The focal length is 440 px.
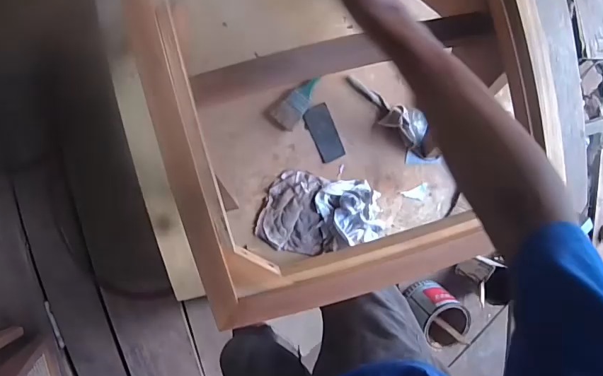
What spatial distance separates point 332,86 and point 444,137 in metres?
0.569

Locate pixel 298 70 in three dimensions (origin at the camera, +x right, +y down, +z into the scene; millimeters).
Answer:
(-2, -147, 529)

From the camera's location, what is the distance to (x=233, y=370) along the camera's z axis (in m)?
0.848

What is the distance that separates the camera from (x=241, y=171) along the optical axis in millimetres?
907

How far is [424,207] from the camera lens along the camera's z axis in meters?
0.980

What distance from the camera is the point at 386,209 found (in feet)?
3.190

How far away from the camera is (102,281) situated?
1301 millimetres

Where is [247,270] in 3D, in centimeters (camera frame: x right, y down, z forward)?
(-6.1, 9.4, 48.6)

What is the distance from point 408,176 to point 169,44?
0.670 m

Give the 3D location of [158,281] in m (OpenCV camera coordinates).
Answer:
(-0.465, 0.309, 1.348)

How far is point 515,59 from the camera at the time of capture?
479mm

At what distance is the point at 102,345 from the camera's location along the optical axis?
4.457 ft

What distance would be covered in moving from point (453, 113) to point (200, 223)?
0.921ft

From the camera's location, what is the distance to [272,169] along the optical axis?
920 mm

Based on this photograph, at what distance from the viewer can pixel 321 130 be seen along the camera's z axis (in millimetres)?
923
